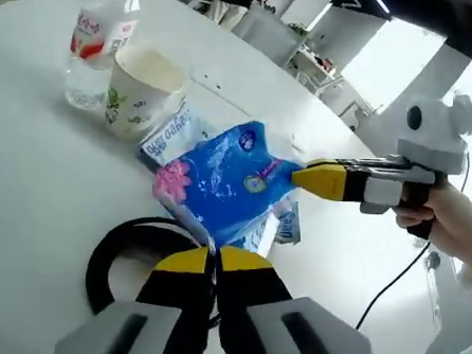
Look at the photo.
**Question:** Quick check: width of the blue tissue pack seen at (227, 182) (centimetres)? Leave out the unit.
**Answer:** 7.0

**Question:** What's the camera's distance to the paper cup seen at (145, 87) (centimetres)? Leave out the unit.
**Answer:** 17.8

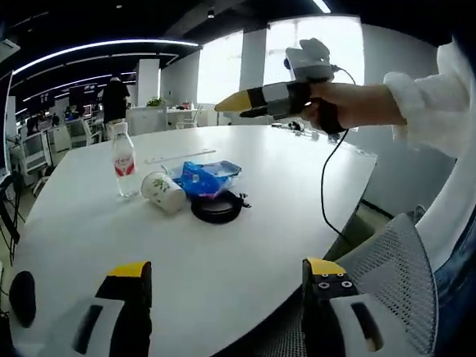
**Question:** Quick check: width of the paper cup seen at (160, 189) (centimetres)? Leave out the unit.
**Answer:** 5.8

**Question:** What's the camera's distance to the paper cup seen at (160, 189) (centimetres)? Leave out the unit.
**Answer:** 32.0

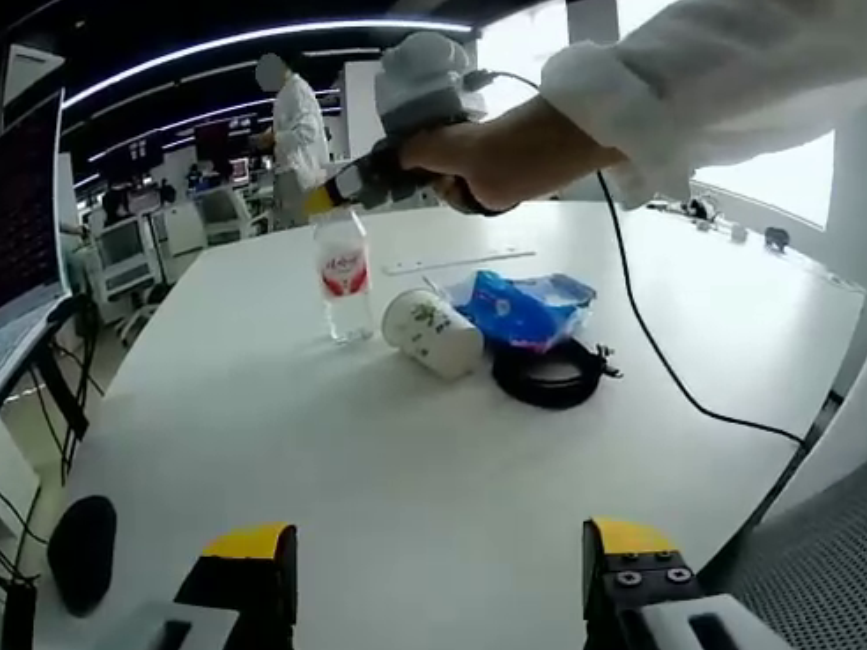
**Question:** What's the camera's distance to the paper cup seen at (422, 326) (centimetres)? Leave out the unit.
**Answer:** 33.5

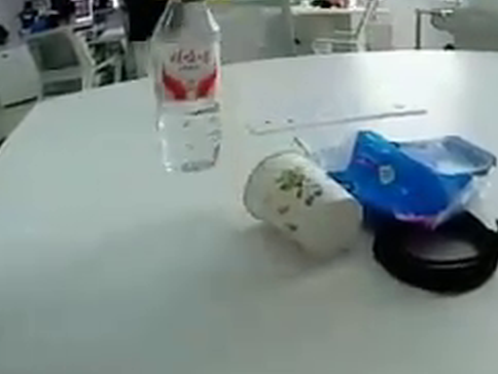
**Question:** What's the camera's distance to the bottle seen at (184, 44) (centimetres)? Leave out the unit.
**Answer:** 32.2

